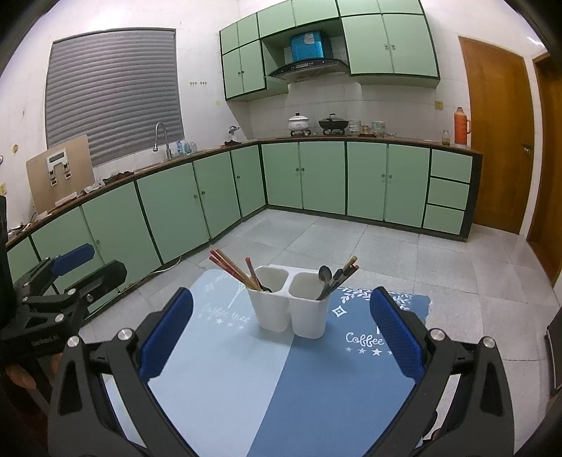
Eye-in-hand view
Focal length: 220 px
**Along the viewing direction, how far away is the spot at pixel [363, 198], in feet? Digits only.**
6.0

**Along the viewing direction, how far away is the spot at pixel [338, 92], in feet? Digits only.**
6.4

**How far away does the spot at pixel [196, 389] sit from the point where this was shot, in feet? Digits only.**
1.0

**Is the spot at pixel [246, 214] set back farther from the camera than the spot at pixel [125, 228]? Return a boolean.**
true

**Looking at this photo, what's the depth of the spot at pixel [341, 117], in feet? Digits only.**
6.8

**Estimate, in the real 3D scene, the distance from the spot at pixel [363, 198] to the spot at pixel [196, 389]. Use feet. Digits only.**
6.1

